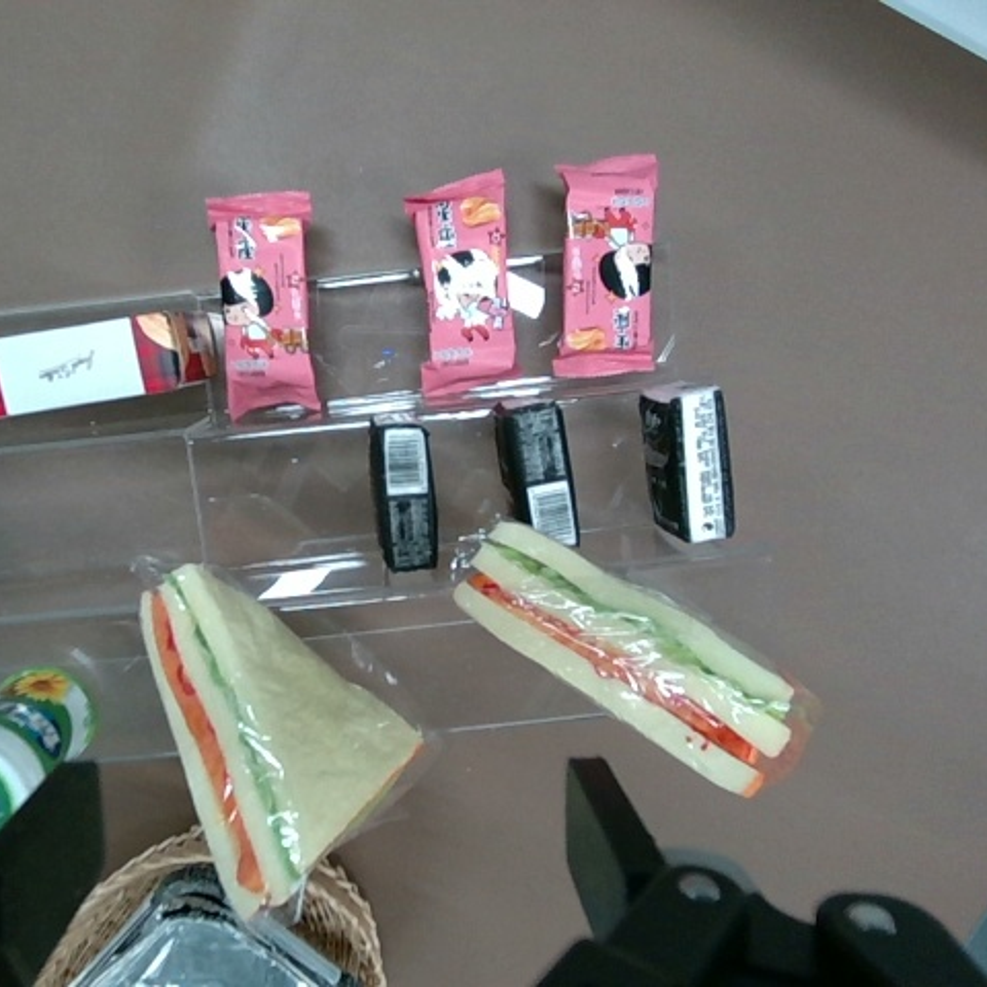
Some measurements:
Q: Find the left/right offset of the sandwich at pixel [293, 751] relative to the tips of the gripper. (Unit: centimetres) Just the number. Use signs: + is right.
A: -3.1
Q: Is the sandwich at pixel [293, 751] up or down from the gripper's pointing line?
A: down
